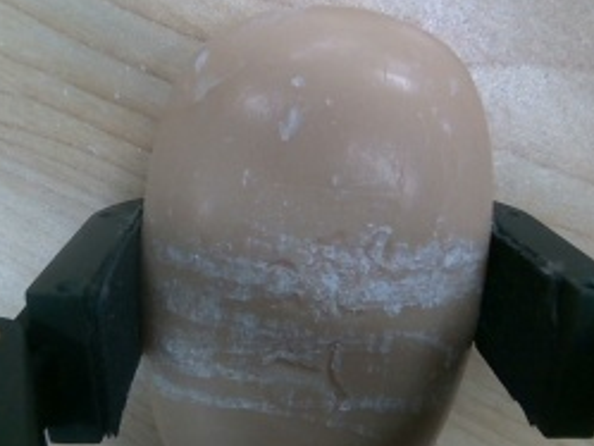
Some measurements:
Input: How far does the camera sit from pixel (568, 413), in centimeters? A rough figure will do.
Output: ~7 cm.
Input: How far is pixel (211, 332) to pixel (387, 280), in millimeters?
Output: ~26 mm.
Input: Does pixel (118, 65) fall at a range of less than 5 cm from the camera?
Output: No.
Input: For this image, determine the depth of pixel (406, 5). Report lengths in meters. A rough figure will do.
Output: ~0.09 m.
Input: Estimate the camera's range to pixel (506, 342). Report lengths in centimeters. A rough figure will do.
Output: ~8 cm.
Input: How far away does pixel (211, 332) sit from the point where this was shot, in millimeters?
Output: ~73 mm.
